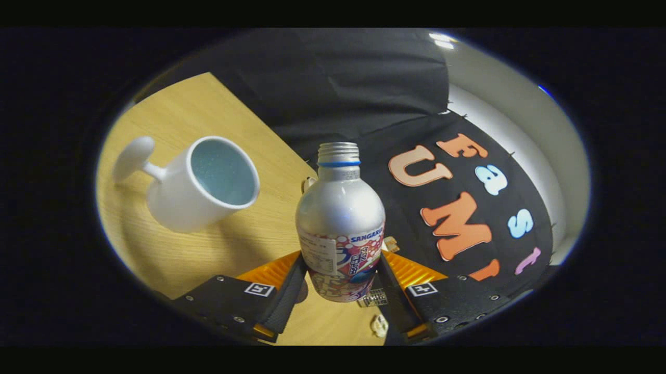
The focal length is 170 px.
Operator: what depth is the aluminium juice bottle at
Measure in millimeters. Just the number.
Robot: 98
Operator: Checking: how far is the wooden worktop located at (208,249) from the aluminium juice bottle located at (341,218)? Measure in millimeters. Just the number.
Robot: 142
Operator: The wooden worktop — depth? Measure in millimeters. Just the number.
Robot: 125
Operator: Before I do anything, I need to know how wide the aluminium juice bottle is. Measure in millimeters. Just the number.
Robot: 60
